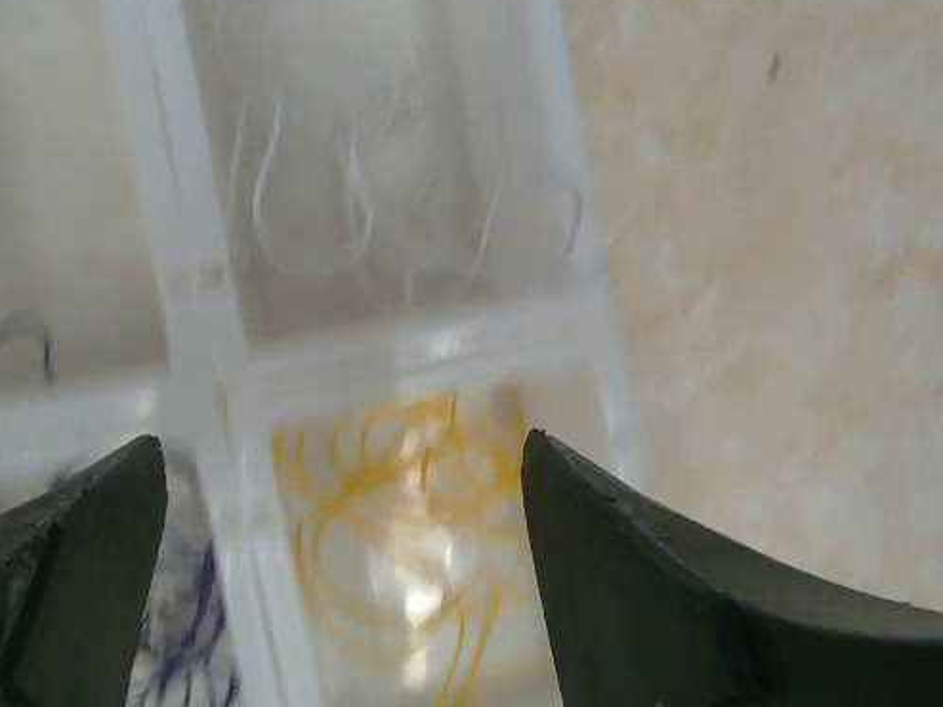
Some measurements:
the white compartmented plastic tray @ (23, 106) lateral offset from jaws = Left 12.3 centimetres
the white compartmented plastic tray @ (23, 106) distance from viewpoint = 27.7 centimetres
